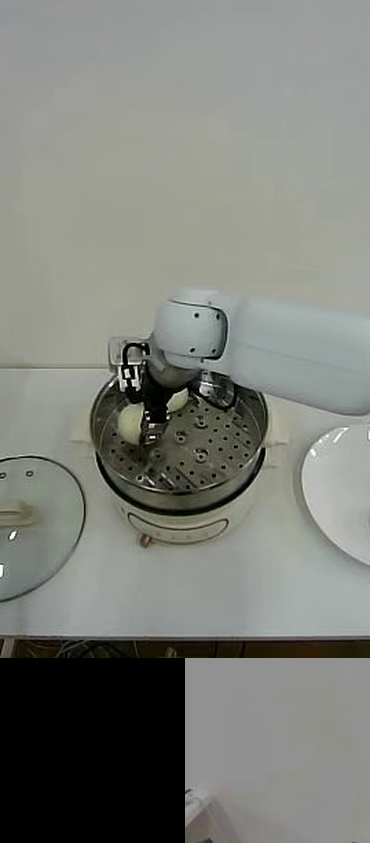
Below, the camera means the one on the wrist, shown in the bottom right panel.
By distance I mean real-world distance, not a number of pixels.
**How far apart, point to point, are the spot at (x=195, y=732) and the spot at (x=355, y=703)? A rough figure will do. Tell me briefly.**
322 millimetres or so.

**For this image, is the spot at (x=336, y=717) less than 1000 millimetres away from the camera? Answer yes or no.**
yes

**Say the depth of the spot at (x=366, y=705). A rough figure will do. Answer in a sentence.**
It's roughly 659 millimetres from the lens.

